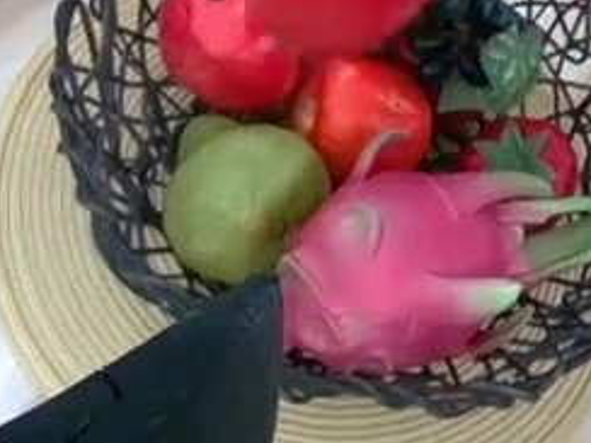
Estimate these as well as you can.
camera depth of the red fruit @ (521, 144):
41.0 cm
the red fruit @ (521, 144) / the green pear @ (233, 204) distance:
15.4 cm
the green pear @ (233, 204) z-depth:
35.0 cm
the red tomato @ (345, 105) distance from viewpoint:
39.6 cm
